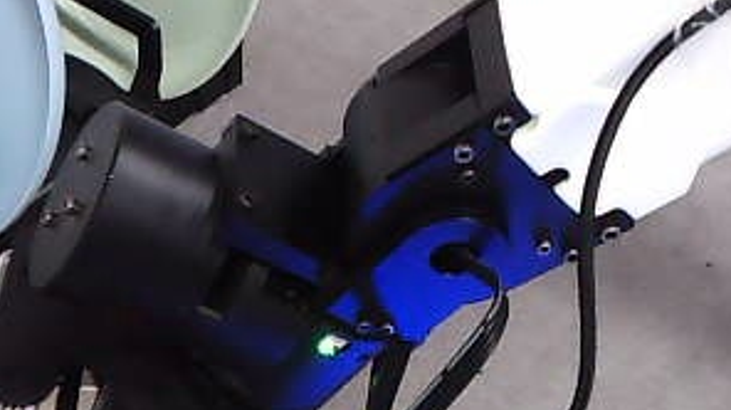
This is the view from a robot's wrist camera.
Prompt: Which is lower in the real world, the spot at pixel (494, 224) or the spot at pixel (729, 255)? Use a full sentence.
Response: The one that's lower is the spot at pixel (729, 255).

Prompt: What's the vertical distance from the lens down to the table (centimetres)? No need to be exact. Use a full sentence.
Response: The lens's height over the table is 47cm.

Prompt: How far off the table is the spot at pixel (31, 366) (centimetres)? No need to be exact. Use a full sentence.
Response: Measured up from the table, the spot at pixel (31, 366) is at 17cm.

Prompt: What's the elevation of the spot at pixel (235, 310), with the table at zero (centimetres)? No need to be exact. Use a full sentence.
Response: Measured up from the table, the spot at pixel (235, 310) is at 22cm.

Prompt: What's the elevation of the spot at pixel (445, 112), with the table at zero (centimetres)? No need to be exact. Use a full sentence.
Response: Measured up from the table, the spot at pixel (445, 112) is at 28cm.

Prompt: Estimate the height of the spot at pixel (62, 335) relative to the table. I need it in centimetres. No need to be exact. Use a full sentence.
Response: The spot at pixel (62, 335) is 19cm above the table.

